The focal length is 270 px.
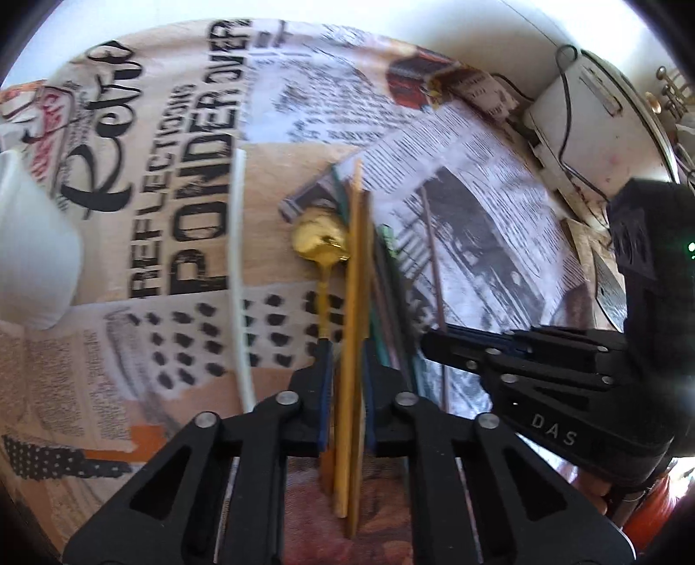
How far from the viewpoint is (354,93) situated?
0.220m

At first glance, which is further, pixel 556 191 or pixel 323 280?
pixel 556 191

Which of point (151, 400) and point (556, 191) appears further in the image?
point (556, 191)

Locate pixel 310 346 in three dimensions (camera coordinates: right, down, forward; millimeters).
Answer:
(-21, 36, 142)

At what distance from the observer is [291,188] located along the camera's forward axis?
0.167 meters

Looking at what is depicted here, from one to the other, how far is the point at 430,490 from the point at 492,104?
38.8 cm

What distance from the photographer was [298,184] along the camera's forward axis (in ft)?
0.556

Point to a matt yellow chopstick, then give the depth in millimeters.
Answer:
(354,278), 150 millimeters

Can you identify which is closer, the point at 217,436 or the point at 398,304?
the point at 217,436

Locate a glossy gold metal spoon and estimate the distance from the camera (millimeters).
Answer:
(320,239), 158 millimeters

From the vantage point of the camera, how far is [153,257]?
0.129 metres

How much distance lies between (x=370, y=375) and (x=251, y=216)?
0.385 ft

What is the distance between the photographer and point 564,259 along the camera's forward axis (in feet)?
0.790

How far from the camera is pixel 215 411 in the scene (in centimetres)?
11.7

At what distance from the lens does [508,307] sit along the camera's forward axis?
0.634ft

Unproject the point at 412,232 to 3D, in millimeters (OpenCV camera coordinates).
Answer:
(45, -33, 183)

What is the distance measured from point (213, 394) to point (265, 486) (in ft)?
0.305

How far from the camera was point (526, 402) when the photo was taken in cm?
7.9
